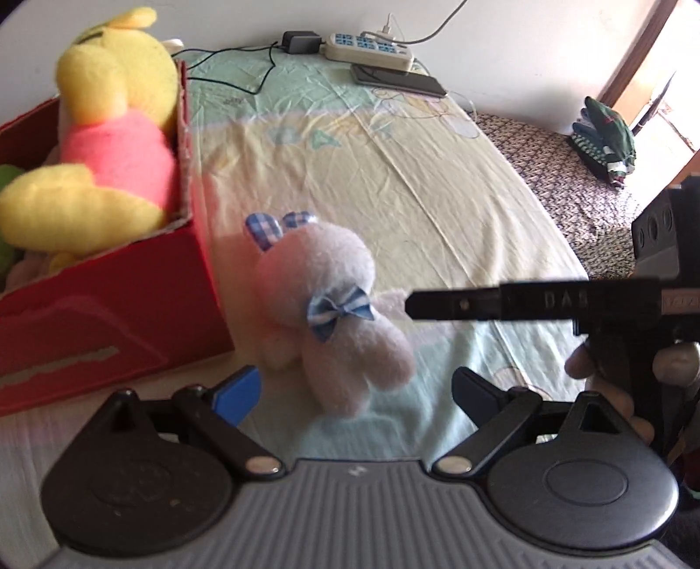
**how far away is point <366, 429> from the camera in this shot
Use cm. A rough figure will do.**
~20 cm

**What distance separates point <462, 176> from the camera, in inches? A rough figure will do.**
~15 in

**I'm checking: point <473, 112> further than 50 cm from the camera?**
Yes

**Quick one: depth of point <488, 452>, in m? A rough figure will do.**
~0.06 m

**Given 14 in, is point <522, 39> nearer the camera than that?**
No

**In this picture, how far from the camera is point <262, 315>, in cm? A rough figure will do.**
~23 cm

